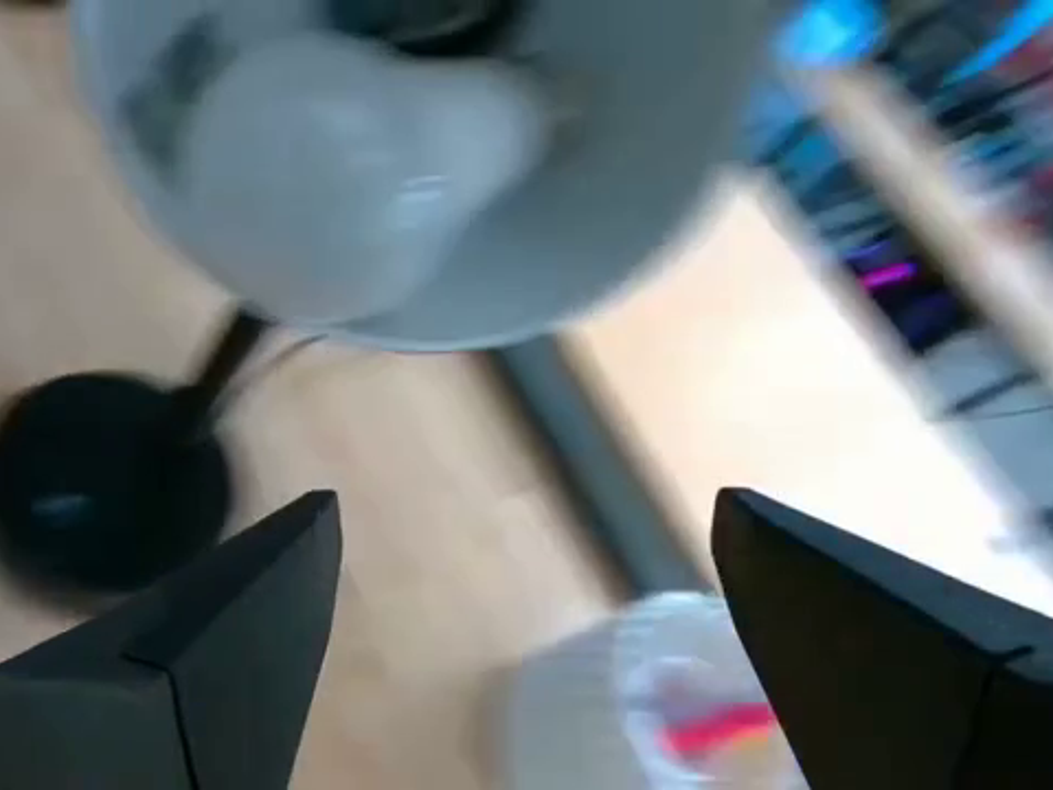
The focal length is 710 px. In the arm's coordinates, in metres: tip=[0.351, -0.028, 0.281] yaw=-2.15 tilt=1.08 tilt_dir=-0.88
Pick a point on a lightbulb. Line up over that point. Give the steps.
Lightbulb: at (334, 152)
Where the gripper would land: (165, 783)
Error right in the picture ≈ -0.040 m, after correcting for the viewing angle (in raw pixels, the point is right of the landing spot)
Error up in the picture ≈ 0.072 m
Picture right, in the arm's axes = (cos(yaw), sin(yaw)) = (cos(-2.15), sin(-2.15)) = (-0.547, -0.837)
Picture up, in the arm's axes = (-sin(yaw), cos(yaw)) = (0.837, -0.547)
Move = error right * picture right + error up * picture up = -0.040 * (-0.547, -0.837) + 0.072 * (0.837, -0.547) = (0.082, -0.006) m
Goal = tip + move = (0.351, -0.028) + (0.082, -0.006) = (0.433, -0.034) m
Distance to move = sqrt(0.082^2 + (-0.006)^2) = 0.082 m
Lined up before the move (within 0.02 m)? 0.082 >= 0.02, so no
